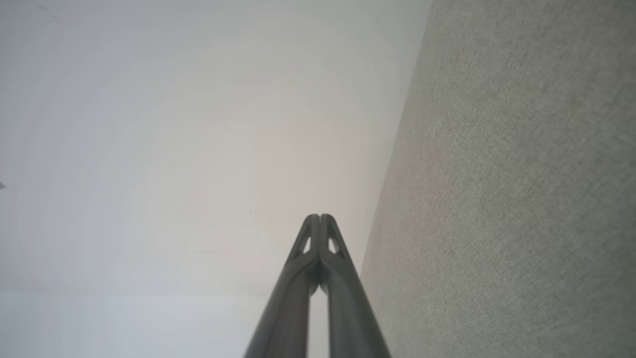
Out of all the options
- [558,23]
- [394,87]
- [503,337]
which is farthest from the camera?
[394,87]

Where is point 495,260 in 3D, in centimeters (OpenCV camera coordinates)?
(11.8, 5.5, 15.8)

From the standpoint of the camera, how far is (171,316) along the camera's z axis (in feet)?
2.795

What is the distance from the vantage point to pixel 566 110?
112 mm

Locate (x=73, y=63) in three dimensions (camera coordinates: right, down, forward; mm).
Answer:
(-479, -225, 460)

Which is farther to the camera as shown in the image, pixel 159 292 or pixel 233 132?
pixel 159 292

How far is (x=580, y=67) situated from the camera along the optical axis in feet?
0.345

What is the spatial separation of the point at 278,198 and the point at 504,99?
0.562m

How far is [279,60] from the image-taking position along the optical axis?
50.5cm

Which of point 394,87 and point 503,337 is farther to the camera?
point 394,87

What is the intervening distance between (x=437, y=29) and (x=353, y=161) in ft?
1.388

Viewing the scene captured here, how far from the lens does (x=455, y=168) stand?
202mm

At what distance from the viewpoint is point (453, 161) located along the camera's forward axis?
0.205 m

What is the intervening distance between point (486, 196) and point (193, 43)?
0.544 m

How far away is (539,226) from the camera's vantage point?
127 mm

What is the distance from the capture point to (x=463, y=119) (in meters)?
0.193

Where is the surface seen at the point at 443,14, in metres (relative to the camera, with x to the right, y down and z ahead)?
(0.126, -0.161, 0.237)

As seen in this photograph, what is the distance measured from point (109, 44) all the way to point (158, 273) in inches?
26.45

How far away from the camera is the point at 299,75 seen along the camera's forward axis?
0.524 meters

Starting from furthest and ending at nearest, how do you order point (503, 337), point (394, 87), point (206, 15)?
point (394, 87), point (206, 15), point (503, 337)

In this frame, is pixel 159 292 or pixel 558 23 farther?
pixel 159 292

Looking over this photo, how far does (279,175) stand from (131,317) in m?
0.775

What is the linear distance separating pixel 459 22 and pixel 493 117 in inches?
4.08
